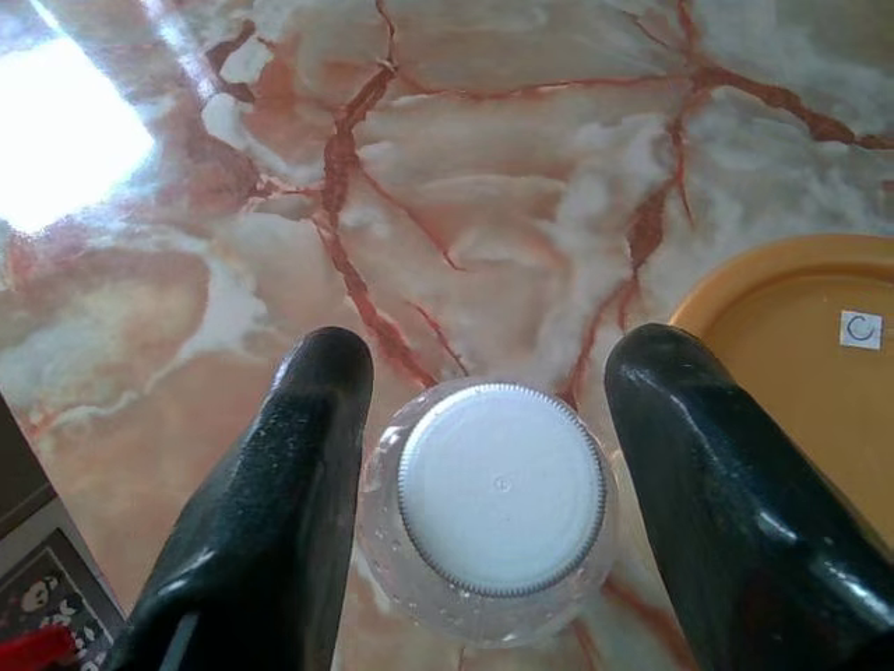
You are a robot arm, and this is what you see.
**Report x, y, z in millimetres for the bottle, relative to the camera, with axes x right, y down, z forward.**
(5, 26, 80)

